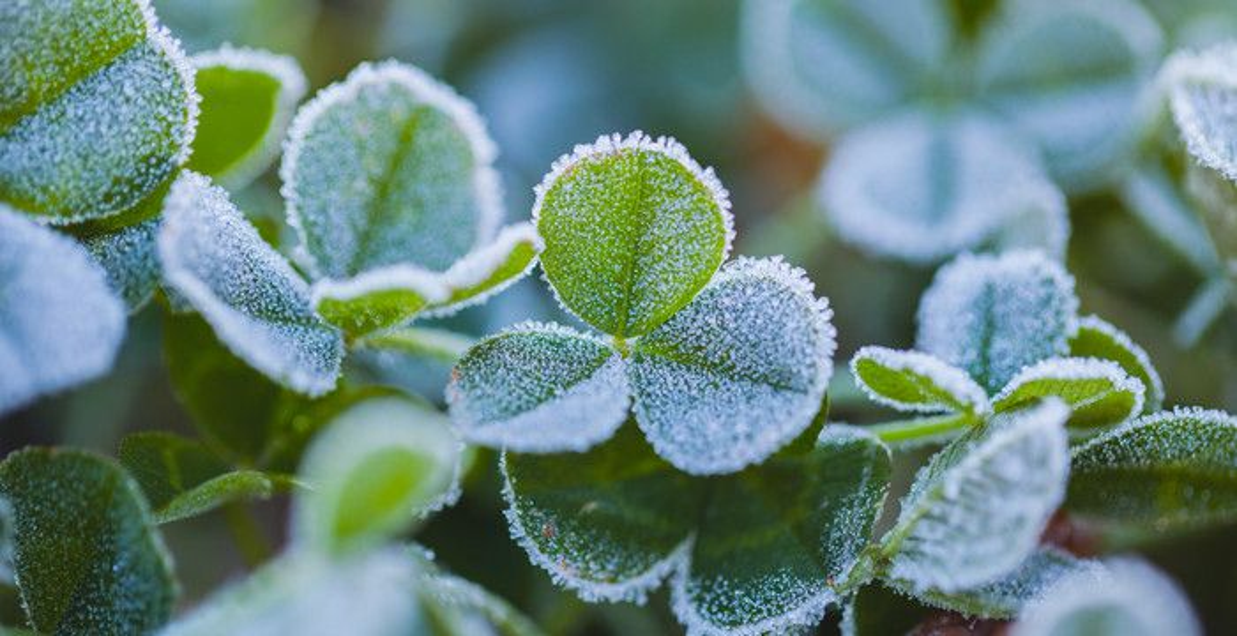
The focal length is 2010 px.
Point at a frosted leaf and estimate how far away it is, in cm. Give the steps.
Position in the image: (935, 186)
Edges: (820, 184), (1055, 189)
Span in the image = √((1055 - 820)² + (189 - 184)²) = 235 px
True span ≈ 1.5 cm
Depth = focal length · true span / span in the image = 2010 · 1.5 / 235 = 12.8 cm
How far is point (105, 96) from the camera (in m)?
0.091
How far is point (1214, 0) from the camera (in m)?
0.149
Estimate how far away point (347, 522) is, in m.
0.072
